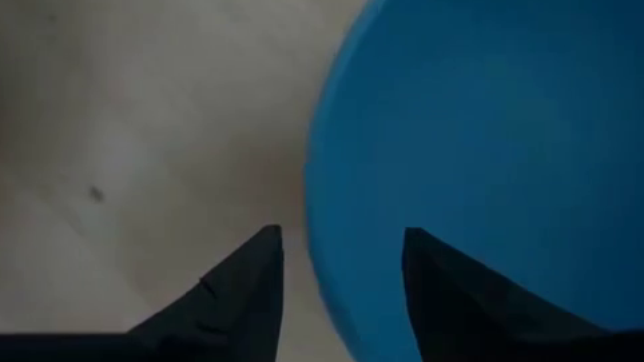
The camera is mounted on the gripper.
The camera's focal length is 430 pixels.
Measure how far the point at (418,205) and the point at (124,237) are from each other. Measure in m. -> 0.111 m
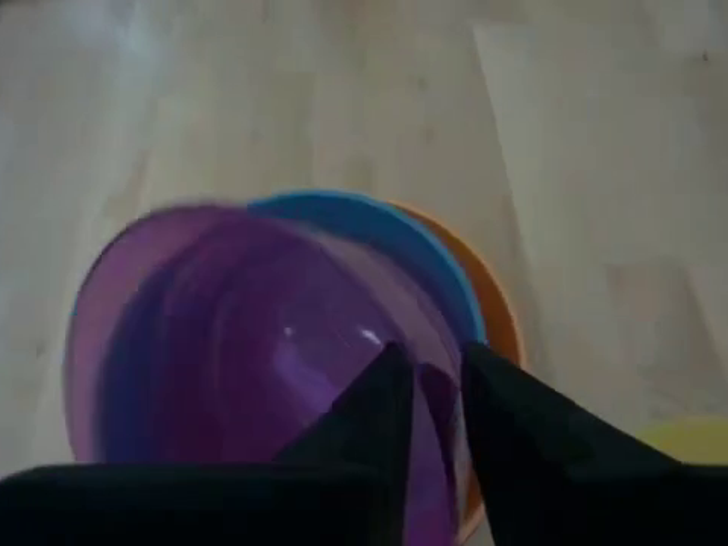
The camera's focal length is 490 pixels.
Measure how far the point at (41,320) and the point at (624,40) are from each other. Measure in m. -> 0.452 m
